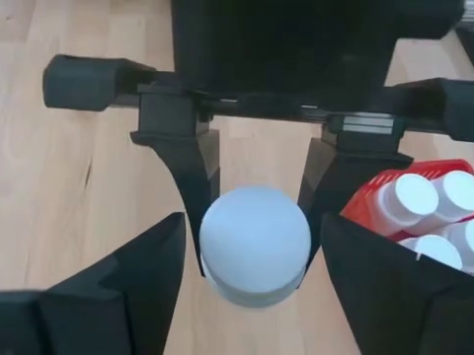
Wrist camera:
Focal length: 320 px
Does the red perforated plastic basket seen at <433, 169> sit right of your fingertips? Yes.
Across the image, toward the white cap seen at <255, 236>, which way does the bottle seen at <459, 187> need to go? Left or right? Left.
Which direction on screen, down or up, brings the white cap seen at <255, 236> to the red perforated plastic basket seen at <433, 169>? Up.
